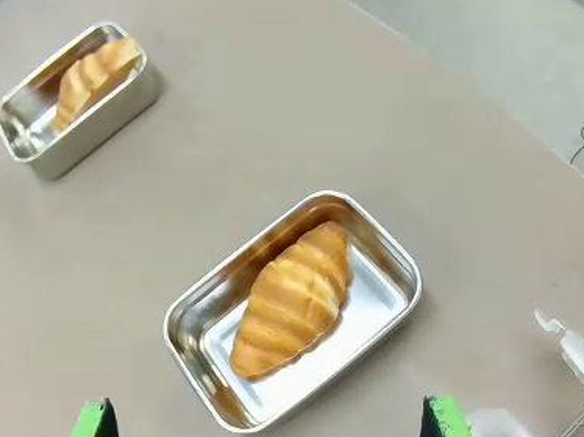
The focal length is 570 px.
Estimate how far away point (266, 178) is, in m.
0.535
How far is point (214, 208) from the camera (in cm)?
54.1
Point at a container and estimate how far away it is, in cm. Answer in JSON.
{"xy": [203, 317], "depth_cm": 47.5}
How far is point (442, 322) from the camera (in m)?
0.426
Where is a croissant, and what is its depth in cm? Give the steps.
Location: (300, 289)
Endpoints: (231, 364), (346, 249)
Size in the image = √((346 - 231)² + (364 - 249)²) = 163 px
Physical size ≈ 13.1 cm
Distance = focal length · physical size / size in the image = 570 · 13.1 / 163 = 45.8 cm
